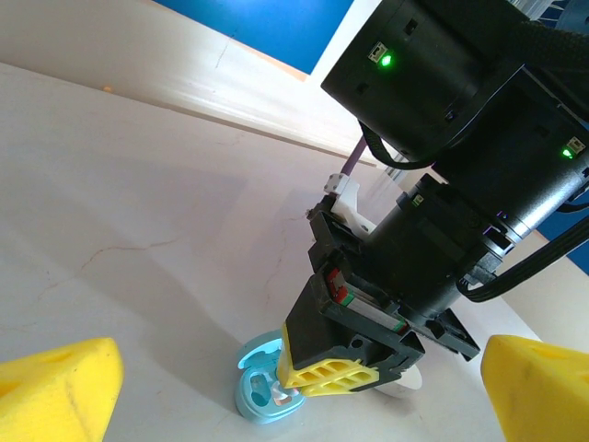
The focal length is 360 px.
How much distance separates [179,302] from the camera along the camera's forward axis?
0.993 ft

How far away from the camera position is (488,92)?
14.2 centimetres

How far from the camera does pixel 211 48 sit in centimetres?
55.0

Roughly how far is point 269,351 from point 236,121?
1.567 ft

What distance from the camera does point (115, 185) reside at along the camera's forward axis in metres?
0.37

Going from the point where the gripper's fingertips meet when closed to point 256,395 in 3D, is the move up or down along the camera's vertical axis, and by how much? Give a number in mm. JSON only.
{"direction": "down", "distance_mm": 90}

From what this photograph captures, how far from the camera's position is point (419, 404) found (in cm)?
36.1

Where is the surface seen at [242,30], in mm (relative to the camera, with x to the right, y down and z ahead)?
(-81, -292, 555)

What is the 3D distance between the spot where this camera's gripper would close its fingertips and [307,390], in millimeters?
143

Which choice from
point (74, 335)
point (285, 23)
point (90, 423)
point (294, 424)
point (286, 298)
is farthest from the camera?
point (285, 23)

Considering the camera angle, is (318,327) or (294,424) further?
(294,424)

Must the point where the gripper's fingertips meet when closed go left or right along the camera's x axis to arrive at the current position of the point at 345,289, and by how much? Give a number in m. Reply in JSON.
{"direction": "right", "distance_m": 0.021}

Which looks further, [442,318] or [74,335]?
[74,335]

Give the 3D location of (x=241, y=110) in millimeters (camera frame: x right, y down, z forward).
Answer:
(-96, -197, 649)

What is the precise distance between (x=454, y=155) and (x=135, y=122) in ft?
1.43

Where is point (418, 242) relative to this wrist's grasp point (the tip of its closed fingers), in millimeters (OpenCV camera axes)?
(57, -24, 78)

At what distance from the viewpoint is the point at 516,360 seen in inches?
3.14

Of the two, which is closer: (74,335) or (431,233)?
(431,233)

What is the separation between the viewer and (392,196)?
815 mm

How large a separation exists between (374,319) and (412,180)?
831mm

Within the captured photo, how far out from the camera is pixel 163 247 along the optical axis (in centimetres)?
34.0

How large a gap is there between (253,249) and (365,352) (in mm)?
243

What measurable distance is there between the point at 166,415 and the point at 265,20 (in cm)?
54.7

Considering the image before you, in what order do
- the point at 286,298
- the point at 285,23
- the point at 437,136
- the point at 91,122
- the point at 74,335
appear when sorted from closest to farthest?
the point at 437,136 → the point at 74,335 → the point at 286,298 → the point at 91,122 → the point at 285,23

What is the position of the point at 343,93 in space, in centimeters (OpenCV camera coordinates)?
(2.1, -5.5, 15.5)

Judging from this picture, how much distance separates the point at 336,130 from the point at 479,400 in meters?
0.57

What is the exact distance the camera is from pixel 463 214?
164 millimetres
